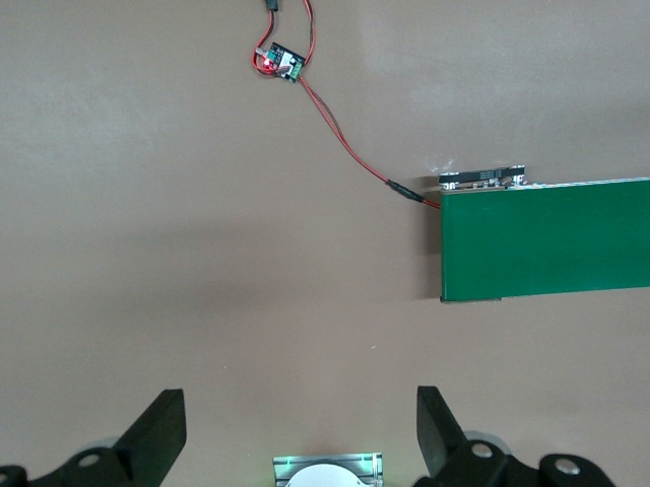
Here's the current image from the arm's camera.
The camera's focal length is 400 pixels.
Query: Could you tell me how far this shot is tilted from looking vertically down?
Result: About 14 degrees.
